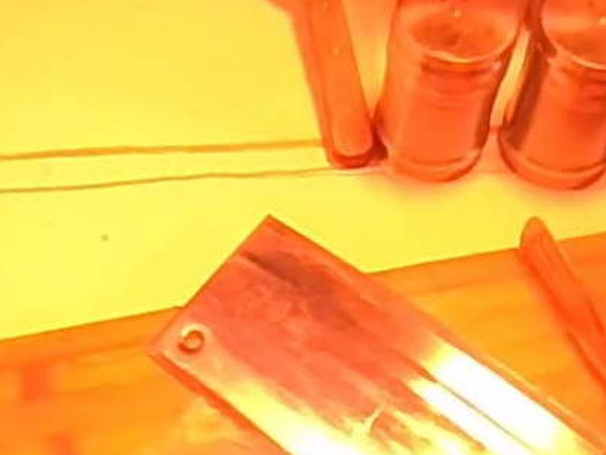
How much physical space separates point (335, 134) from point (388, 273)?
9.4 centimetres

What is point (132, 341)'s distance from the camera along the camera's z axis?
48.1 cm

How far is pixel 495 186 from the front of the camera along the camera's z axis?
555mm

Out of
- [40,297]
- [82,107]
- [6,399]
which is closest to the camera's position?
[6,399]

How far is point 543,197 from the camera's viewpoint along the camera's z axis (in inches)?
21.60

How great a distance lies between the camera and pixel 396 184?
0.56m

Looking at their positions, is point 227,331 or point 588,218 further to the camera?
point 588,218

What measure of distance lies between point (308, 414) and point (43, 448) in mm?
125

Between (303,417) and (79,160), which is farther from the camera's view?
(79,160)

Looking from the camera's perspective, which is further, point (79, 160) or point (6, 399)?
point (79, 160)

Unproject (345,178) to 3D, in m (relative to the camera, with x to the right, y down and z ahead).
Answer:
(0.025, -0.028, 0.558)

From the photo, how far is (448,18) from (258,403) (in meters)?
0.21

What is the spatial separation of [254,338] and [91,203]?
12.7 centimetres

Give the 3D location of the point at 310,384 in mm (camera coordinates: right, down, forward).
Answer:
(4, 76, 475)

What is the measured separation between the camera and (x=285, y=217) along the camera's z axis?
537 millimetres

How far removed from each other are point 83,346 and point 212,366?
65 millimetres

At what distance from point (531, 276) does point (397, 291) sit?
2.73 inches

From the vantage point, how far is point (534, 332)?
48.6 cm

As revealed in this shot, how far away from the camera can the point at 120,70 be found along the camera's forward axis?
1.994ft

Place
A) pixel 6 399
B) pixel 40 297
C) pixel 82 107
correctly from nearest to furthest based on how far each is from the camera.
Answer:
pixel 6 399 < pixel 40 297 < pixel 82 107

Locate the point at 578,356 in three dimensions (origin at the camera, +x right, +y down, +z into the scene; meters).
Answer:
(0.135, 0.063, 0.478)

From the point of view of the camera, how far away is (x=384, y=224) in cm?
53.9

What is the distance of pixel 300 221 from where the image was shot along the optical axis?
1.754 ft
